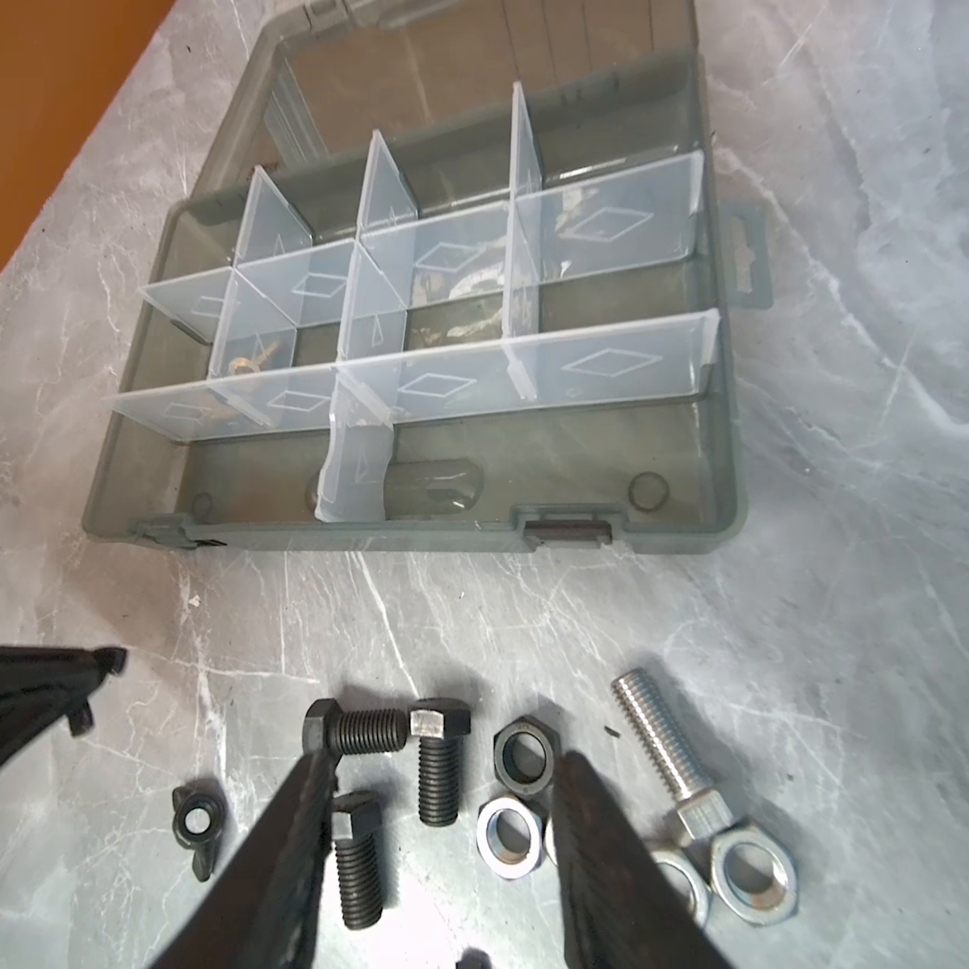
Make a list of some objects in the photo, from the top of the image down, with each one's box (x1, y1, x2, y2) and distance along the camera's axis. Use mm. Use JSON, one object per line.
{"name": "gray plastic compartment box", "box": [83, 0, 745, 553], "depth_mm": 222}
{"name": "black hex bolt", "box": [409, 698, 471, 827], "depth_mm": 204}
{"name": "black hex bolt", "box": [302, 698, 409, 756], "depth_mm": 223}
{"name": "black hex nut", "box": [493, 715, 560, 798], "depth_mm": 196}
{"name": "black hex bolt", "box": [330, 791, 384, 930], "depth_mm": 207}
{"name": "silver hex nut", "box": [710, 822, 799, 926], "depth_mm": 174}

